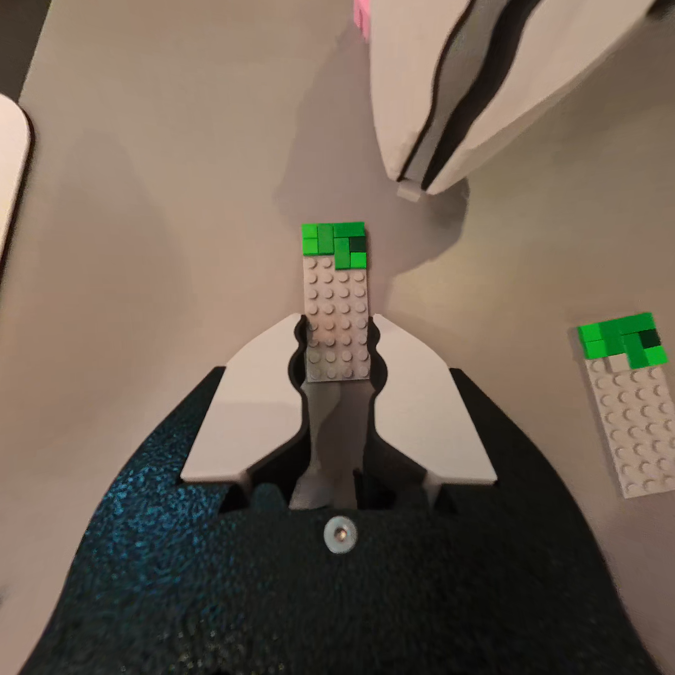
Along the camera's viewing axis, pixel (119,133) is 16.5 centimeters out.
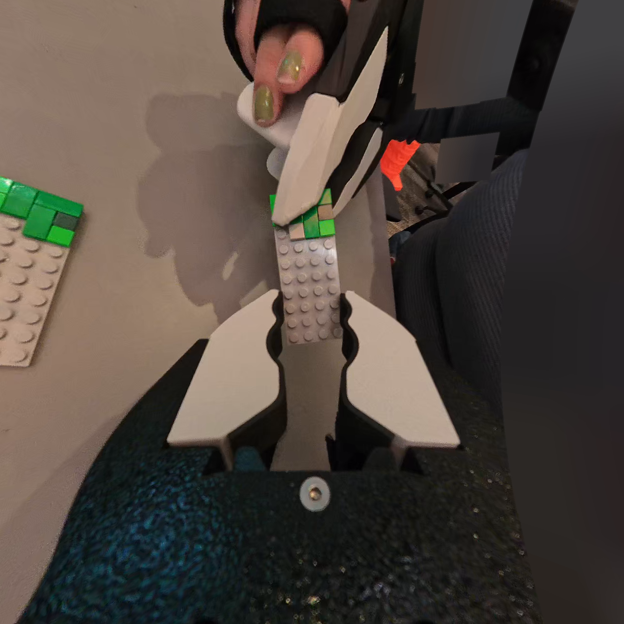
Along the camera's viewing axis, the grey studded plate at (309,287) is 14.4 centimeters out.
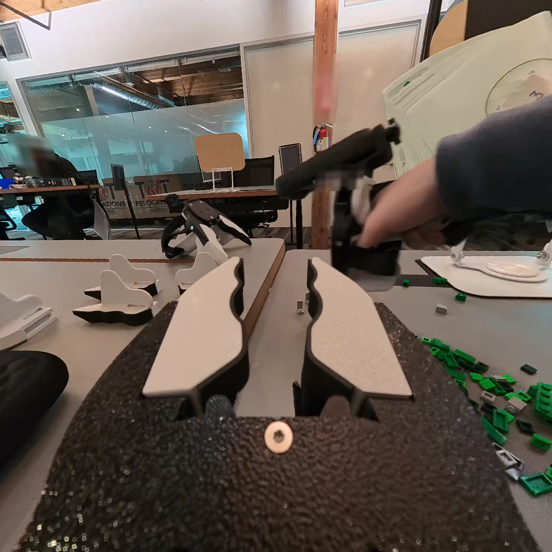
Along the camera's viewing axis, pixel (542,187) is 14.2 centimeters out.
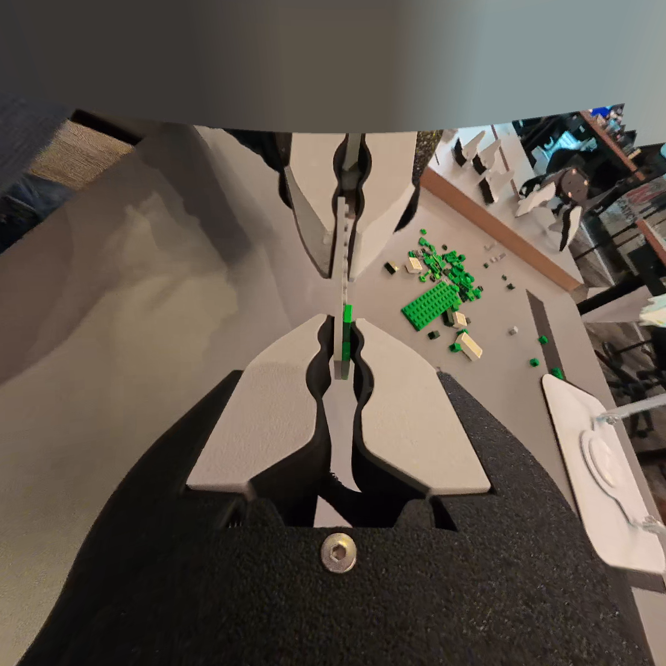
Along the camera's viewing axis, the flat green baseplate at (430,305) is 36.1 centimeters out.
